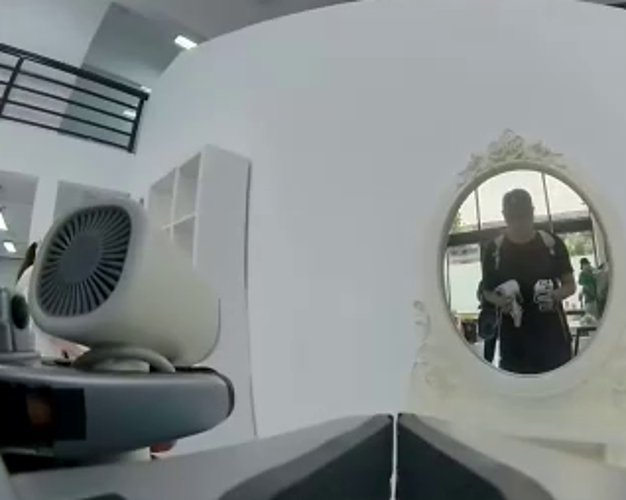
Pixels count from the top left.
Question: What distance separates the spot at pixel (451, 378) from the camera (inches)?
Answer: 27.6 inches

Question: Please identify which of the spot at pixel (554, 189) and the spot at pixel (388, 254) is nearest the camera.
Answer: the spot at pixel (554, 189)

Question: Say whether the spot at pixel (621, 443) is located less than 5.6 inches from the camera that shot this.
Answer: no

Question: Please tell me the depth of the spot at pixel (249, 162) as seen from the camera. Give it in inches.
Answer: 61.6 inches

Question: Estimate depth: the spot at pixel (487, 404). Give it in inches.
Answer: 24.5 inches

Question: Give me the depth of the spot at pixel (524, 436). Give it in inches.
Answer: 20.6 inches

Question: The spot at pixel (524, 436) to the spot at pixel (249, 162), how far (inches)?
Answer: 63.7 inches

